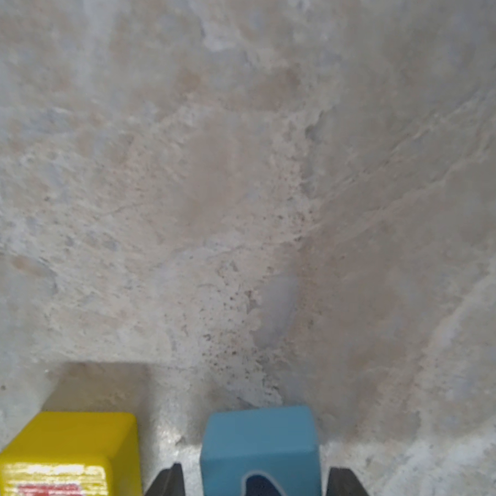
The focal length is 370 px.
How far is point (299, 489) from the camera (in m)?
0.09
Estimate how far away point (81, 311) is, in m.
0.10
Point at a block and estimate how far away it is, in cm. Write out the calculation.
Pixel: (261, 467)
Edges: (203, 485), (320, 477)
Size in pixels = √((320 − 203)² + (485 − 477)²) = 117 px
Real size ≈ 2.9 cm
Depth = focal length × real size ÷ size in pixels = 370 × 2.9 ÷ 117 = 9.2 cm
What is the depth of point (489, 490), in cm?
11.2
